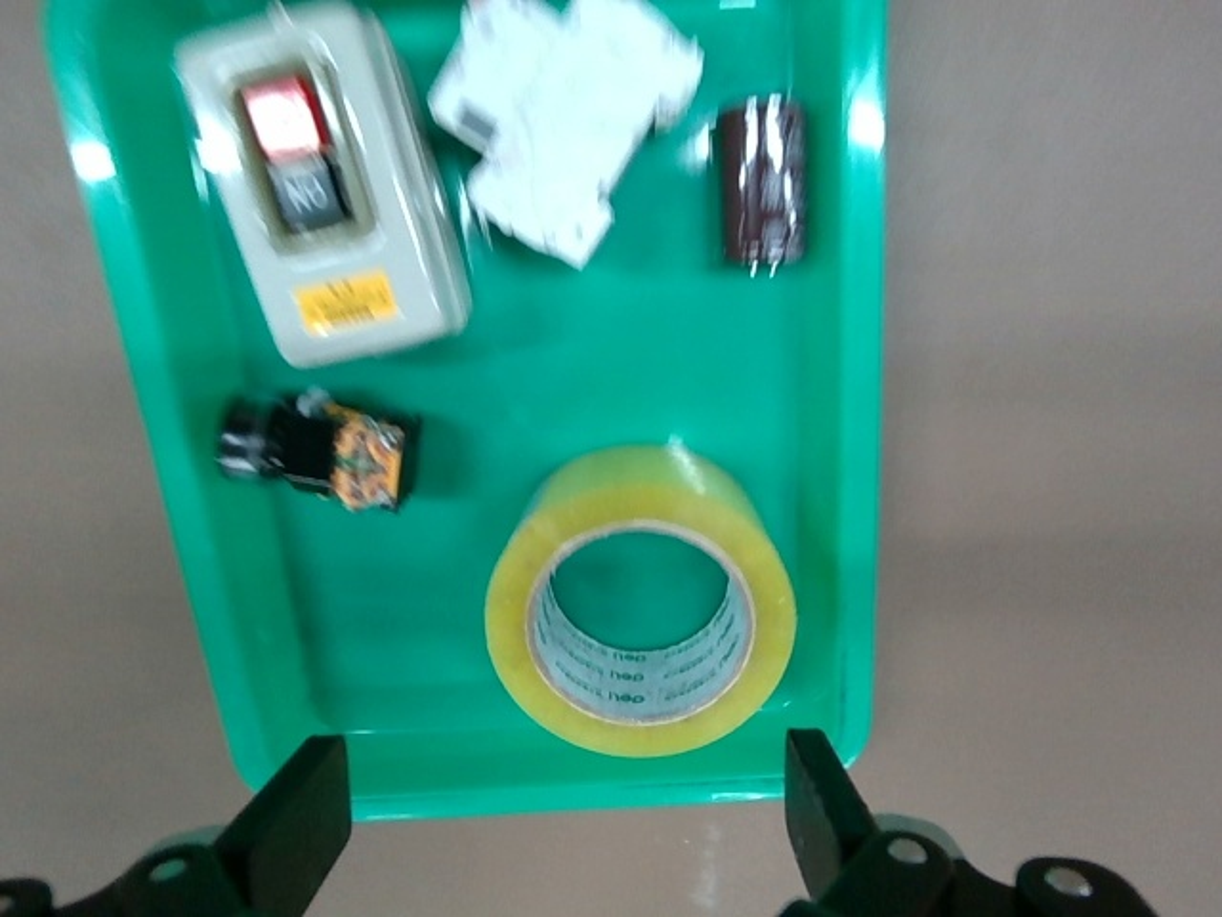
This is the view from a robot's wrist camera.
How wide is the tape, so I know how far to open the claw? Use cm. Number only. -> 10.8
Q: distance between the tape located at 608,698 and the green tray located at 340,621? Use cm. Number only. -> 12.2
